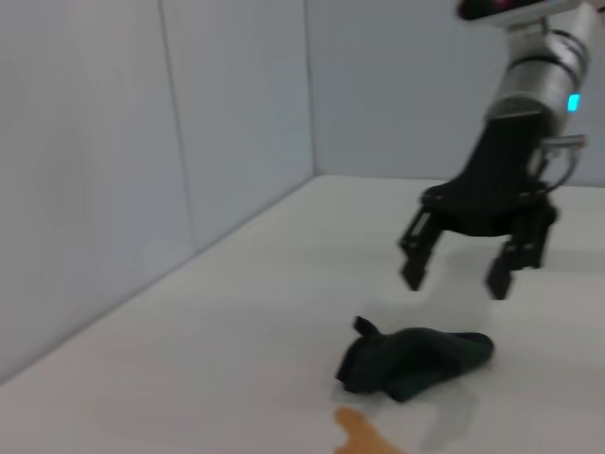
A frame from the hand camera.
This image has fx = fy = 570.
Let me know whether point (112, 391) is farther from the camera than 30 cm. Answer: Yes.
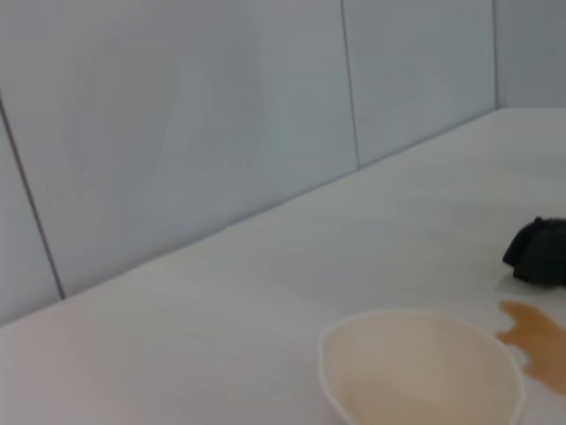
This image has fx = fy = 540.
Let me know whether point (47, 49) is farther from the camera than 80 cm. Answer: No.
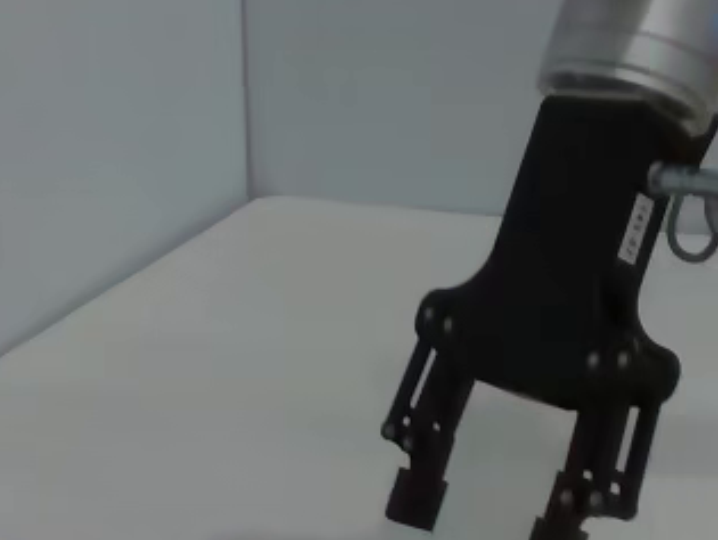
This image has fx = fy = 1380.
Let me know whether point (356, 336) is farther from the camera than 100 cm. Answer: No.
